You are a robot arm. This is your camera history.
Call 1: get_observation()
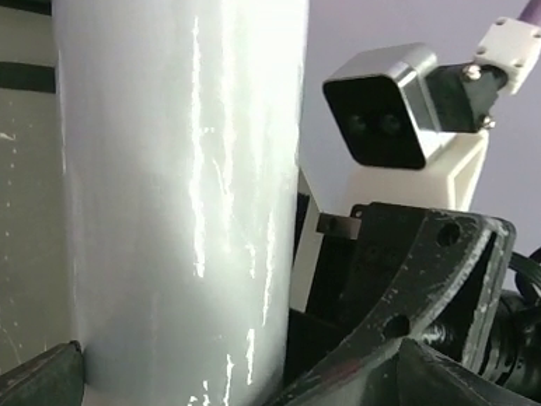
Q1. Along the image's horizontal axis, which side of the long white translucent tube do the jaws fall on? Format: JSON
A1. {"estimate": "right"}

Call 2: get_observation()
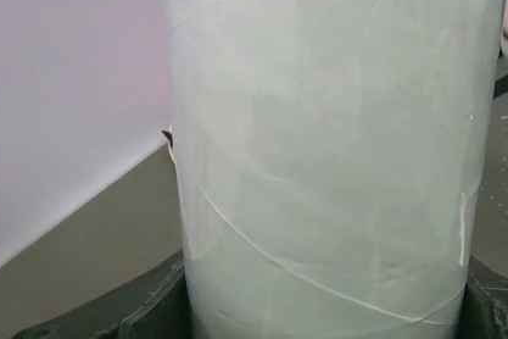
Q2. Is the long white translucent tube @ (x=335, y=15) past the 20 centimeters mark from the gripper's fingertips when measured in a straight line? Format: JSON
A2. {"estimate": false}

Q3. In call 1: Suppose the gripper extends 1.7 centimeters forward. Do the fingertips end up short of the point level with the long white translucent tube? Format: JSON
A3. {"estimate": true}

